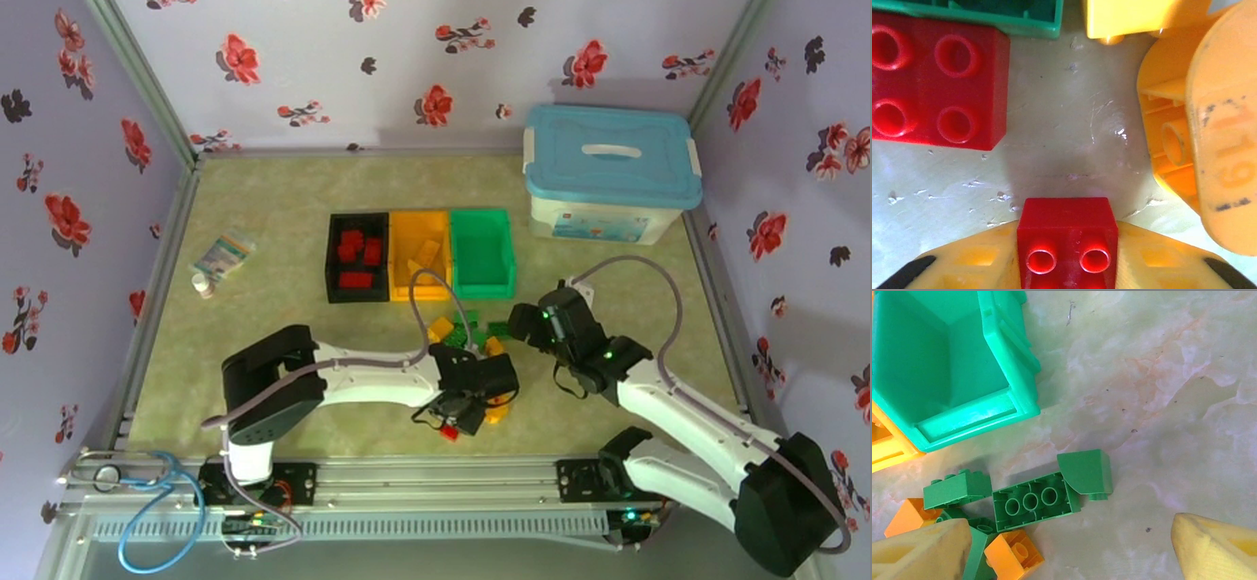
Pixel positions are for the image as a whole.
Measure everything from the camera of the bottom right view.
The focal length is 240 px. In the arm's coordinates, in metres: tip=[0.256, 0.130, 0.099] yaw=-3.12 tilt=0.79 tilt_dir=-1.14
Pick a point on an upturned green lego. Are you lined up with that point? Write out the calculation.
Upturned green lego: pixel (1034, 500)
Where the gripper would land, going straight down: (1115, 515)
Gap right in the image ≈ -0.059 m
Gap up in the image ≈ 0.012 m
Image right, in the arm's axes = (cos(yaw), sin(yaw)) = (cos(-3.12), sin(-3.12)) = (-1.000, -0.022)
Image up, in the arm's axes = (-sin(yaw), cos(yaw)) = (0.022, -1.000)
Move = gap right × image right + gap up × image up = -0.059 × (-1.000, -0.022) + 0.012 × (0.022, -1.000) = (0.059, -0.011) m
New position = tip + move = (0.256, 0.130) + (0.059, -0.011) = (0.315, 0.119) m
Length of the move = √(0.059² + (-0.011)²) = 0.060 m
Lined up (within 0.02 m)? 0.060 ≥ 0.02, so no
